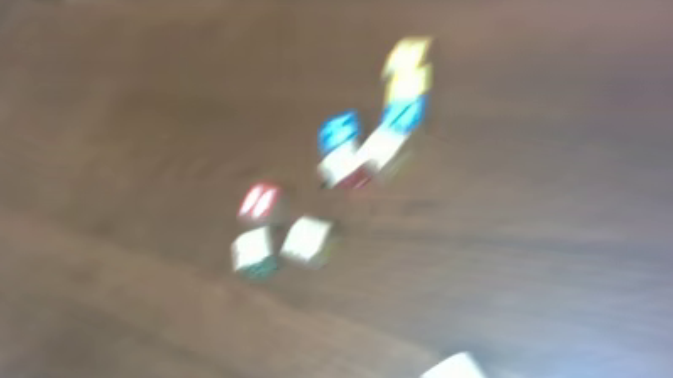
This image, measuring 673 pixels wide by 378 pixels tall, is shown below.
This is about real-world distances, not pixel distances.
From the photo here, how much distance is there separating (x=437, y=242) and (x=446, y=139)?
100 millimetres

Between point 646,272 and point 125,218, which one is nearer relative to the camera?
point 646,272

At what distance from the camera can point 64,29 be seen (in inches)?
32.86

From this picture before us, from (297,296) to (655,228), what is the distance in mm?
277

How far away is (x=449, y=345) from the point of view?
1.409ft

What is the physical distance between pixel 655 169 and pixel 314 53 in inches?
13.57

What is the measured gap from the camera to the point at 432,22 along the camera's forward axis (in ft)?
1.929

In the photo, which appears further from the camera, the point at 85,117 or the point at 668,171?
the point at 85,117

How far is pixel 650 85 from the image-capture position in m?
0.481

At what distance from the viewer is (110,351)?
0.520m

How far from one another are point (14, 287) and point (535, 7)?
2.102 ft

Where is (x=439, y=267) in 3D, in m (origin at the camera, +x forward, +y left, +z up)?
(0.461, -0.082, -0.065)

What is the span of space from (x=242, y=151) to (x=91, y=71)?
32.4 centimetres

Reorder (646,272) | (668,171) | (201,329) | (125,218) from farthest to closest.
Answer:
(125,218) → (201,329) → (668,171) → (646,272)

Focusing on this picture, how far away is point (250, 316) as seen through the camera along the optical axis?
492mm

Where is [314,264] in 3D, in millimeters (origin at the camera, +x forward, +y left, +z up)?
(489, 21, -67)

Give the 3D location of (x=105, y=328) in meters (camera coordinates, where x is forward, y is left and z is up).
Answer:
(0.536, 0.241, -0.145)

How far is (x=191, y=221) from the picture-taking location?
1.857 ft

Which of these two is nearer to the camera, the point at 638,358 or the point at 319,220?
the point at 638,358

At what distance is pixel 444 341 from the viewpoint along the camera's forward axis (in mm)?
431

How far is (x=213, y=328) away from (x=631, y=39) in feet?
1.453

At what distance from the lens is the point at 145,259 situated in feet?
1.843

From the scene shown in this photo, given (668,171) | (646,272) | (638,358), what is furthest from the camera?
(668,171)
